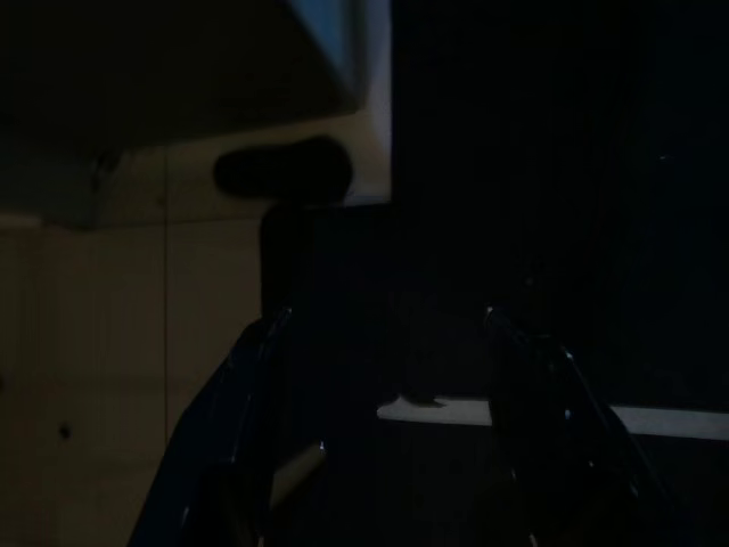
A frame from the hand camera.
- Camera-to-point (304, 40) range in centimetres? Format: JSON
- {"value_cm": 47.3}
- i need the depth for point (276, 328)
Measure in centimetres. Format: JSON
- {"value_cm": 9.4}
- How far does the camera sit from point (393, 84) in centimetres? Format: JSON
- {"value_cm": 66.4}
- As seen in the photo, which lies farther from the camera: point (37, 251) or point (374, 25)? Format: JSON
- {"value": "point (37, 251)"}
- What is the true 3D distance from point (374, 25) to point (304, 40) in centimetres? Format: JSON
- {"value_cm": 24.9}
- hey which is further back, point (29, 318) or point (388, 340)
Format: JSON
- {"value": "point (29, 318)"}
